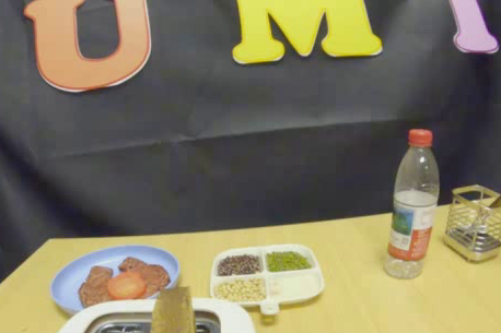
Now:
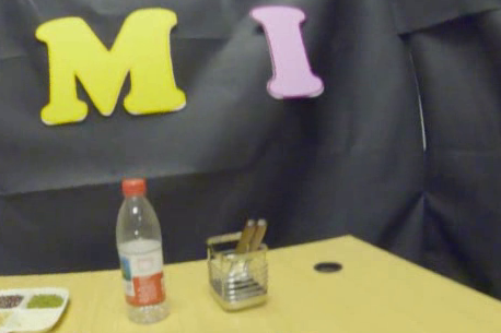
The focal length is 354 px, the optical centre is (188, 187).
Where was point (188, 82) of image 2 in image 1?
[382, 29]
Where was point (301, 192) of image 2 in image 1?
[477, 147]
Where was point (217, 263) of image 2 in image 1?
[456, 215]
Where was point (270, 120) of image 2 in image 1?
[457, 73]
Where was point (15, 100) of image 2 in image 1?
[198, 39]
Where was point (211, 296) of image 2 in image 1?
[450, 248]
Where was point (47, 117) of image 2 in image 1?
[240, 56]
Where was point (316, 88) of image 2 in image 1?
[493, 46]
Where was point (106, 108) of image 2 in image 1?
[304, 49]
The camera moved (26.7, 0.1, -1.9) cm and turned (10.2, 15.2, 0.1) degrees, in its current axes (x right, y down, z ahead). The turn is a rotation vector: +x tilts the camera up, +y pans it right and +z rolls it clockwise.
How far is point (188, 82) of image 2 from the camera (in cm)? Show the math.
In image 1: (382, 29)
Lens distortion: too large to triangulate
Estimated depth ~ 84.2 cm
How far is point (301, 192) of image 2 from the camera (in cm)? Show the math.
In image 1: (477, 147)
Lens distortion: too large to triangulate
Estimated depth ~ 92.5 cm
